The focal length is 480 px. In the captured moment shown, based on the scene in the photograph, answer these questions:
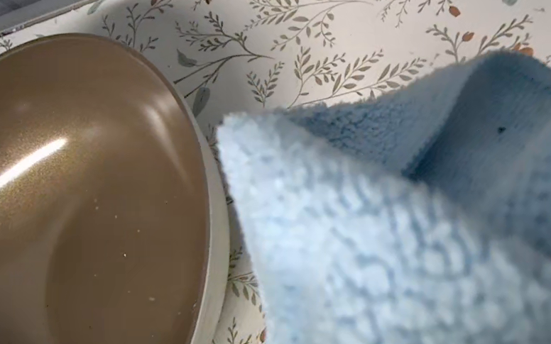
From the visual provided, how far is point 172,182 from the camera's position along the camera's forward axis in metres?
0.414

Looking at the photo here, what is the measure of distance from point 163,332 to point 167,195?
0.322ft

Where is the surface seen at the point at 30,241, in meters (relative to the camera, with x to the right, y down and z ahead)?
(-0.196, 0.056, 0.474)

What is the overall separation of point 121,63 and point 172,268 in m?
0.146

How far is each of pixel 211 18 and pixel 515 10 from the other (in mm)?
266

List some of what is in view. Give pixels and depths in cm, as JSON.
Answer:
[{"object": "pan", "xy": [30, 293], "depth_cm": 46.7}]

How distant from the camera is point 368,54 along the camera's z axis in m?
0.370

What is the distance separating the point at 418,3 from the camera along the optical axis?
0.358 m

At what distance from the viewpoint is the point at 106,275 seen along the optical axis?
437 mm

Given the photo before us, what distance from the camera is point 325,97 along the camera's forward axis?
1.249 feet

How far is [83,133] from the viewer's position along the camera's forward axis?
17.88 inches

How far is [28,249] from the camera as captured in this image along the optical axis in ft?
1.556

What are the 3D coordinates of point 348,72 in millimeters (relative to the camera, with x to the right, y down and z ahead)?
(60, -73, 376)

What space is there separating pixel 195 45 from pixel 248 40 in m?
0.055

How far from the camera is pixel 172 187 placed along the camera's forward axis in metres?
0.414
